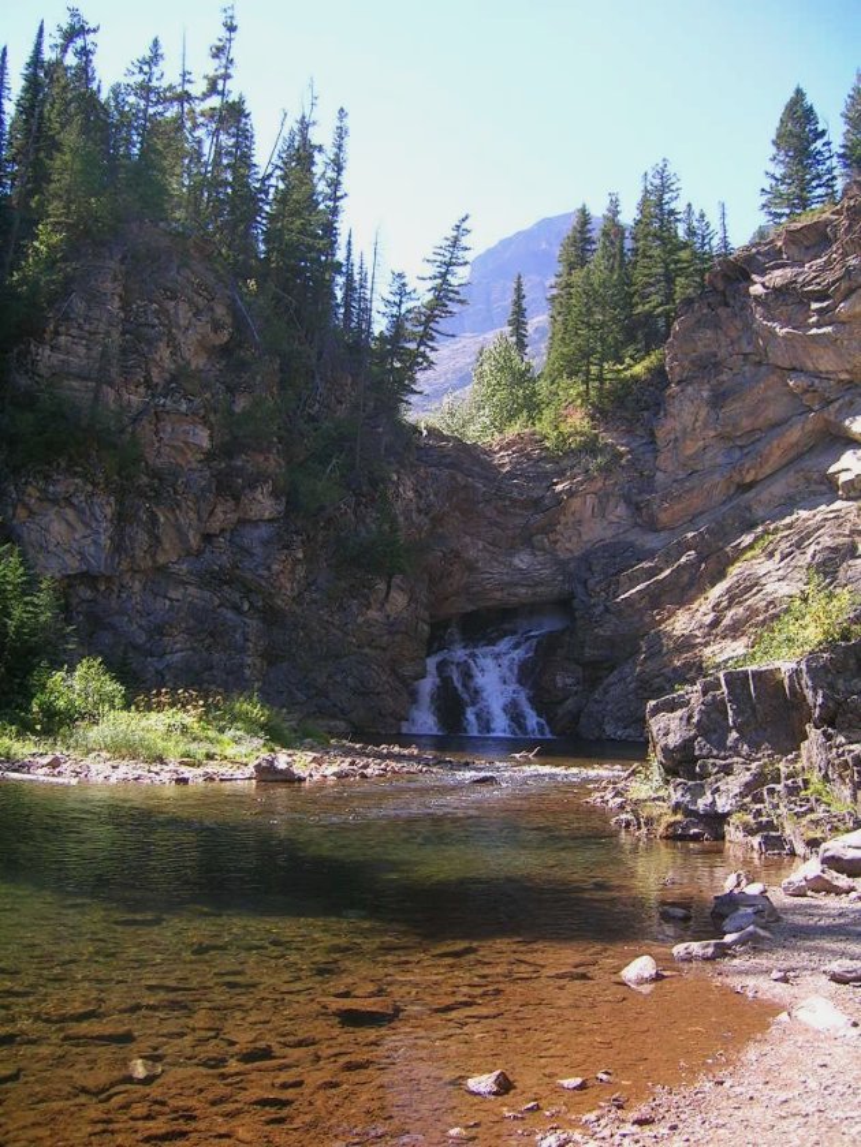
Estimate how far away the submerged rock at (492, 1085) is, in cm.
572.7
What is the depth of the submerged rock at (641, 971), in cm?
807.8
